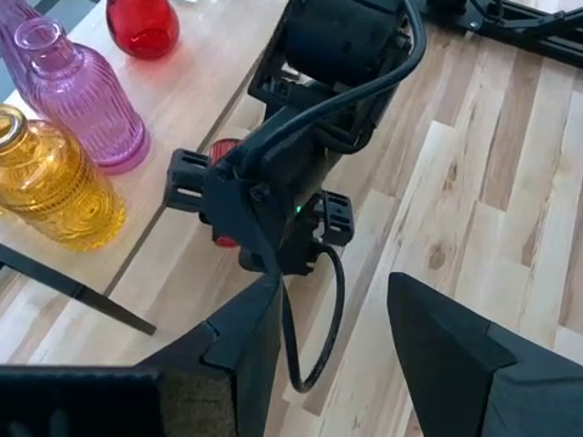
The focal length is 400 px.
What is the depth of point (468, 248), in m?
0.495
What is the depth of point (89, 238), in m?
0.305
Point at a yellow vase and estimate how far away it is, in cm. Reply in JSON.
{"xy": [39, 176], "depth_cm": 24.0}
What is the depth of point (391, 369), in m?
0.434
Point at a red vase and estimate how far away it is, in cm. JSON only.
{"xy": [145, 29], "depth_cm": 38.1}
